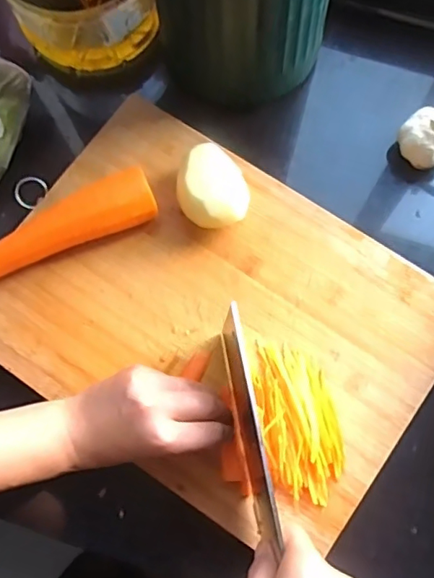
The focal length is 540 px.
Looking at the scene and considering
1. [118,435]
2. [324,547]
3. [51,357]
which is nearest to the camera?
[118,435]

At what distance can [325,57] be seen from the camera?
54.9 cm

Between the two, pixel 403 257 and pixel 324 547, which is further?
pixel 403 257

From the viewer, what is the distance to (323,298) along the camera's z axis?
0.47m

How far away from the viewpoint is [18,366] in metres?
0.46

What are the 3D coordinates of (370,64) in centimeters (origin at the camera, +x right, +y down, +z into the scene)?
(15.1, -22.0, 53.8)

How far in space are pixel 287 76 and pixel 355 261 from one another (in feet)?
0.60

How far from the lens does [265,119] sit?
1.787ft

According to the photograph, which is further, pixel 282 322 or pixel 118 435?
pixel 282 322

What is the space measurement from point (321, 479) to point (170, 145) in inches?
12.73

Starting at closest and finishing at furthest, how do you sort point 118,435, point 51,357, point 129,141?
1. point 118,435
2. point 51,357
3. point 129,141

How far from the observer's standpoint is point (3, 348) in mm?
461

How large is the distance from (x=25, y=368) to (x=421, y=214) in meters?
0.38

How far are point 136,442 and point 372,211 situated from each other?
0.30 m

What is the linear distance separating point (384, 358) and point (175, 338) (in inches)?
7.00

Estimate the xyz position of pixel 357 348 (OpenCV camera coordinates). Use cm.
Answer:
(11.9, 5.0, 45.4)

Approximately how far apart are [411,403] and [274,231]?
0.19 metres

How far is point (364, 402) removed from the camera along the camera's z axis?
0.44 m

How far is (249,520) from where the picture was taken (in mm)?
412

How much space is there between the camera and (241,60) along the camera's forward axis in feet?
1.55

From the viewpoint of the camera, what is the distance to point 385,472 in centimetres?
44.0

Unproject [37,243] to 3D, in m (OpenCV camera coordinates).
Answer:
(-0.148, -0.037, 0.455)

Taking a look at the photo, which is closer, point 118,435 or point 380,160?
point 118,435
